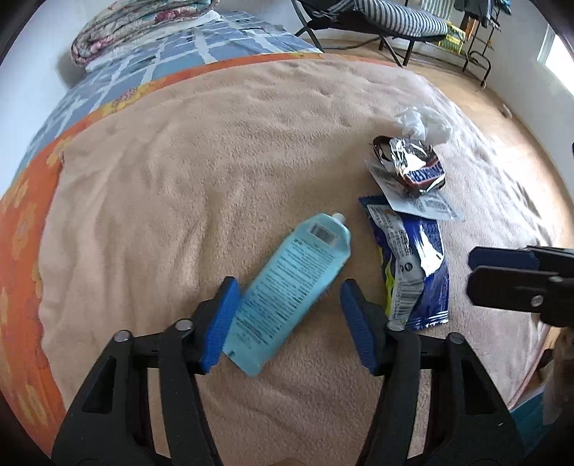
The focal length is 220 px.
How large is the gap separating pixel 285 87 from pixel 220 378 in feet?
0.914

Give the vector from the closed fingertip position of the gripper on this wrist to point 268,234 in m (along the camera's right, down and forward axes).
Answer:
(-0.012, -0.030, 0.007)

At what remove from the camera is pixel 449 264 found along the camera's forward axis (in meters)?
0.136

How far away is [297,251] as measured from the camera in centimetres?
12.5

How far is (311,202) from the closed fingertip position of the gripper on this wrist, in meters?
0.058

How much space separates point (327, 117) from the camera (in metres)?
0.197

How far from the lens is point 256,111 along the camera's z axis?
195 mm

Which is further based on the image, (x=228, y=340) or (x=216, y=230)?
(x=216, y=230)

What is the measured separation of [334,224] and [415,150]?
0.103 meters

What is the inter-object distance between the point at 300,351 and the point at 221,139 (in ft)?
0.557

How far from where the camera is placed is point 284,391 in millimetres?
98

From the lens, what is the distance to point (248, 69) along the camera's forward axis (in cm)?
23.7

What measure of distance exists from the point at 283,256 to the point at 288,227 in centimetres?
2.5

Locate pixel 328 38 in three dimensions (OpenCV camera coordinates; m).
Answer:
(0.307, -1.449, 1.219)

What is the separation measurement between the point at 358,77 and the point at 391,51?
3.615ft

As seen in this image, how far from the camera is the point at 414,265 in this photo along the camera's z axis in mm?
112

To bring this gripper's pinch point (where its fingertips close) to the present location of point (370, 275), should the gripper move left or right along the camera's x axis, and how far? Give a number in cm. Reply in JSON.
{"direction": "right", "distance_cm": 5.2}

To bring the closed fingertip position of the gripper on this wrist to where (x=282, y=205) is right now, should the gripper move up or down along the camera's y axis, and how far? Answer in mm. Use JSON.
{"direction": "up", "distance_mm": 49}

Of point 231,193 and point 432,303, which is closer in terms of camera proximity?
point 432,303

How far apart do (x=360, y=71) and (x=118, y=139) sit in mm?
343

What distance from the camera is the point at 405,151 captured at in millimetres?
147

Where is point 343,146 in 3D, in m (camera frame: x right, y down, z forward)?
(0.048, -0.070, 0.179)

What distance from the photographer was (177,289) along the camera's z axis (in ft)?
0.389

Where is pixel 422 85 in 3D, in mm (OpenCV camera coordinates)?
(247, -262, 289)
